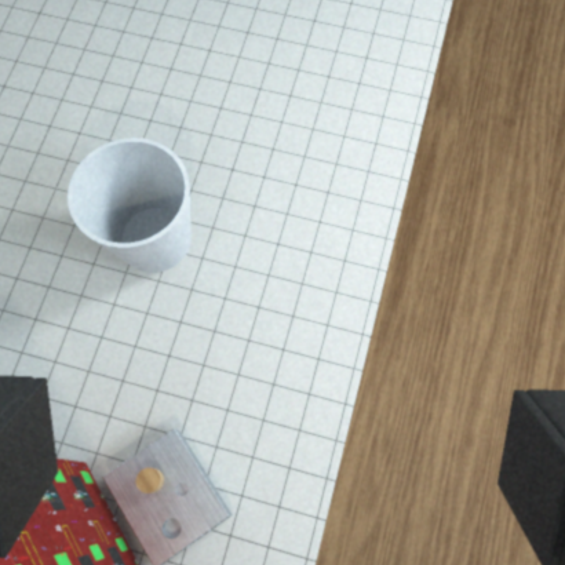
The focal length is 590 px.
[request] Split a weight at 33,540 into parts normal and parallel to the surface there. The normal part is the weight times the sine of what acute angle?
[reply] 0°
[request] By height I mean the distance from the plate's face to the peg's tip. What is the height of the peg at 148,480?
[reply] 12 mm
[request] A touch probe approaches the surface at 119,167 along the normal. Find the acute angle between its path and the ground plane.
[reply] 9°
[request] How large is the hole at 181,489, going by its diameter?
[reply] 9 mm
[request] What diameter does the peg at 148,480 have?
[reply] 17 mm
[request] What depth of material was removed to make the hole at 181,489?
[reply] 4 mm
